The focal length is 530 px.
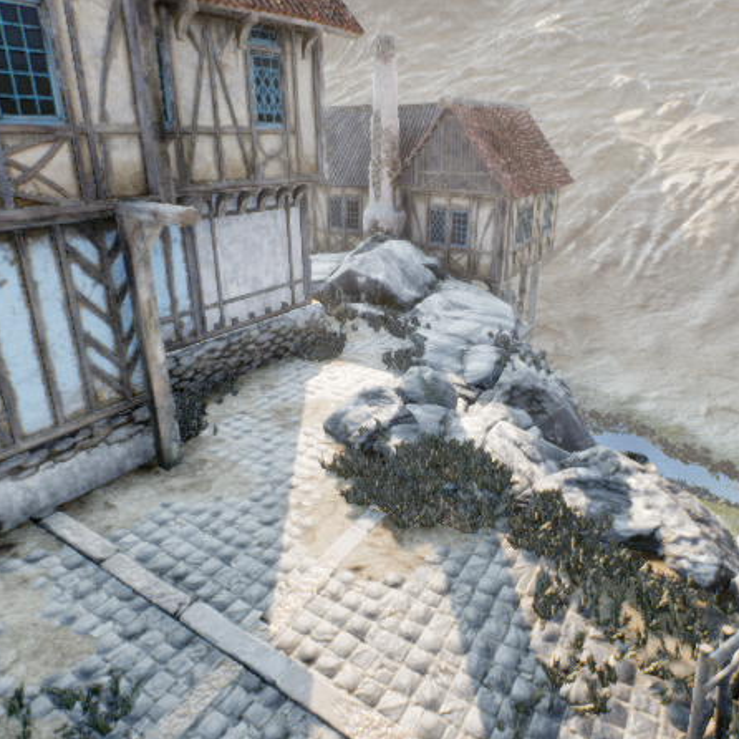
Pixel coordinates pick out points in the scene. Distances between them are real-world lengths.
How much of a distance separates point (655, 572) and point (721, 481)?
68.6 feet

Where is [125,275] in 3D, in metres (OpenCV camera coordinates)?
(-3.52, -1.40, 7.79)

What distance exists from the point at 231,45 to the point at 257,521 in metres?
7.96

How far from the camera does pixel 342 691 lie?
532cm

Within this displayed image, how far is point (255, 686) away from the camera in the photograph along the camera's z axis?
5466 mm

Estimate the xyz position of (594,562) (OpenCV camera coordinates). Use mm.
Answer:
(2731, 2294, 6531)

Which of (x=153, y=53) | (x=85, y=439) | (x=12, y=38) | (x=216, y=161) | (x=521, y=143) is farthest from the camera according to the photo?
(x=521, y=143)

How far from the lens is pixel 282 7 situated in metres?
9.07

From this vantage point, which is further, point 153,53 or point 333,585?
point 153,53

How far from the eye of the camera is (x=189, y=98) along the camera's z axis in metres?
8.71

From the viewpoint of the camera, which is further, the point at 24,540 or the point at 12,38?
the point at 24,540

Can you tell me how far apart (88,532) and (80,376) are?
209 centimetres

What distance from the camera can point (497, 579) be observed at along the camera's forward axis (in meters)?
6.51

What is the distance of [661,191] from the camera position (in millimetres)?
44359

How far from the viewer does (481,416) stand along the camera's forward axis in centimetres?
933

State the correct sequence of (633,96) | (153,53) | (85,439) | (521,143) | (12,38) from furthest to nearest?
1. (633,96)
2. (521,143)
3. (85,439)
4. (153,53)
5. (12,38)

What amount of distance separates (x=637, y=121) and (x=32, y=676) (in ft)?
227

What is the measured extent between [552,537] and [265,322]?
25.1 ft

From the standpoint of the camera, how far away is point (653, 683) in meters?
5.30

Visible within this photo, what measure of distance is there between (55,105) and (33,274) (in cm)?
210

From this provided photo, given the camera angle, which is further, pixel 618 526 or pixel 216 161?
pixel 216 161

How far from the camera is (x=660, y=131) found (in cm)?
5401

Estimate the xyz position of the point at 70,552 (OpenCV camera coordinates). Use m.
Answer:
(-3.73, 2.25, 7.16)
